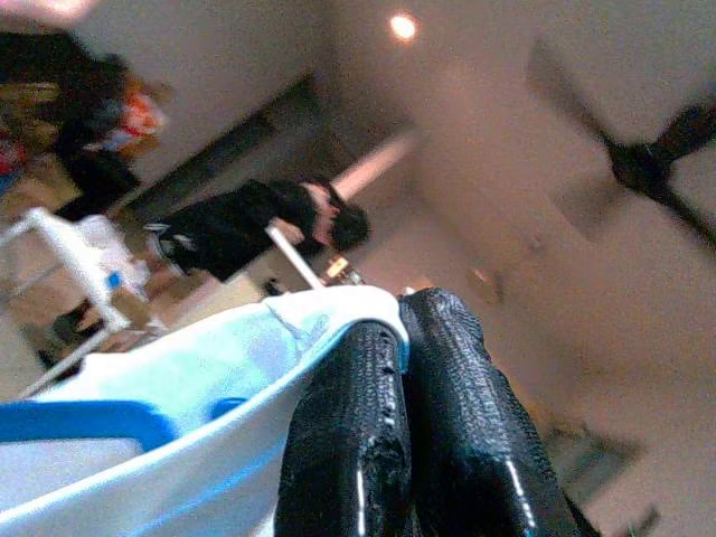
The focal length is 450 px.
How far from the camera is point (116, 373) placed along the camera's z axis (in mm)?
119

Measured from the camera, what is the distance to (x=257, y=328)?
0.115 m

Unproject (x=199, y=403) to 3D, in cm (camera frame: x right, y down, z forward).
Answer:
(-4.2, 3.7, 11.7)

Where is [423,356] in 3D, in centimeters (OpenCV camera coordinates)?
(1.1, 1.5, 7.3)

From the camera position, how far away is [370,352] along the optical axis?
70mm

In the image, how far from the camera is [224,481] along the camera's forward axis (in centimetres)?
8.0

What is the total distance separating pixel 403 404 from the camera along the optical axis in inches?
2.51

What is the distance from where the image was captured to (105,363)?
0.417 ft

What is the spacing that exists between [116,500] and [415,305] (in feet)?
0.198

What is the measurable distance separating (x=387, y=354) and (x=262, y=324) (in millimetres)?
52

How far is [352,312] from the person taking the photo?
0.082m

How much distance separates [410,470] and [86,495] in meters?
0.053

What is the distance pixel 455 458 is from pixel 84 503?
6.0 cm

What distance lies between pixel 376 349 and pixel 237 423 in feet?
0.093

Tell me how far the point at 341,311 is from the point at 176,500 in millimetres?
44

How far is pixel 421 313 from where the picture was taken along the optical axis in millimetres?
82

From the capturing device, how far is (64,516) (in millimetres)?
73

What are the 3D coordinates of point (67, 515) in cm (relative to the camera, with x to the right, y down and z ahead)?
(-4.7, 4.2, 7.3)
